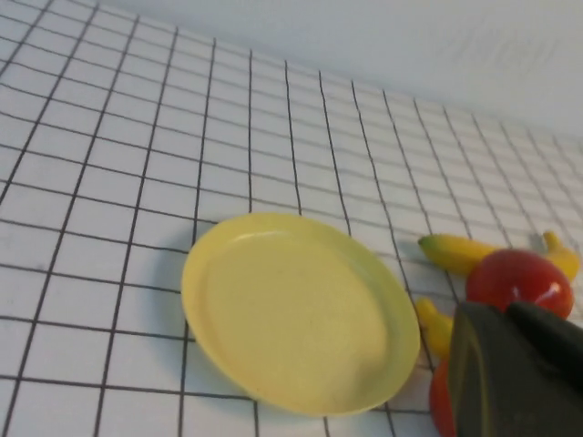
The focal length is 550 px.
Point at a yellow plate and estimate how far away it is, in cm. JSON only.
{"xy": [296, 310], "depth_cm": 41.6}
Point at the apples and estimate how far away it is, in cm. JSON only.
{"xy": [519, 281], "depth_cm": 42.6}
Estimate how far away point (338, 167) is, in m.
0.574
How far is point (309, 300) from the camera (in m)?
0.426
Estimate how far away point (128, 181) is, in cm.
46.0
